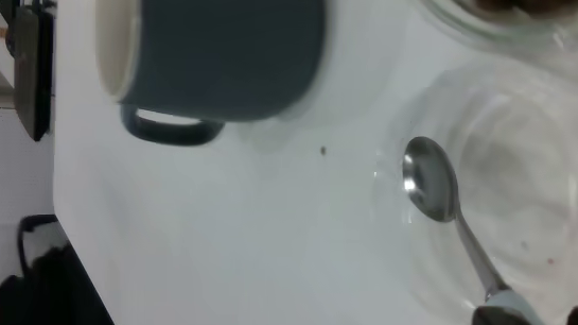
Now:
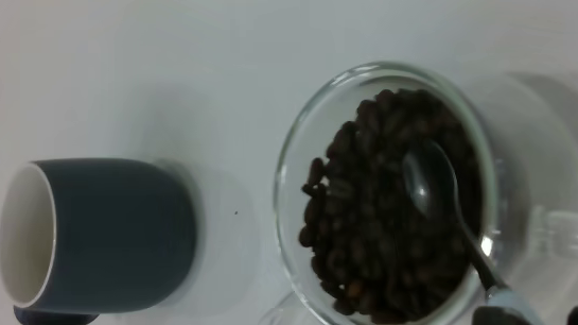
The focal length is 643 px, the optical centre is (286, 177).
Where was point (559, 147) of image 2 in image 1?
out of view
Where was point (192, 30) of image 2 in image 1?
out of view
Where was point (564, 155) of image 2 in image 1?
out of view
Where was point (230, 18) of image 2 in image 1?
out of view
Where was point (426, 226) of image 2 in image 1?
out of view
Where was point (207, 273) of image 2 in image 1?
[338, 70]
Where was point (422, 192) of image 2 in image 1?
out of view
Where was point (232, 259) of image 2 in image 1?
[369, 46]
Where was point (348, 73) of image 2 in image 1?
out of view
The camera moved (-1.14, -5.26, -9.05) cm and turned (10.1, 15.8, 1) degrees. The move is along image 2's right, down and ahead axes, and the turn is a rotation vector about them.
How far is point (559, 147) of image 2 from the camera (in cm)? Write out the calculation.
Match in image 1: out of view, so can't triangulate
Depth: about 23.9 cm
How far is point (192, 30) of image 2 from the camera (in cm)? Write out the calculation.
Match in image 1: out of view, so can't triangulate
Depth: about 40.7 cm
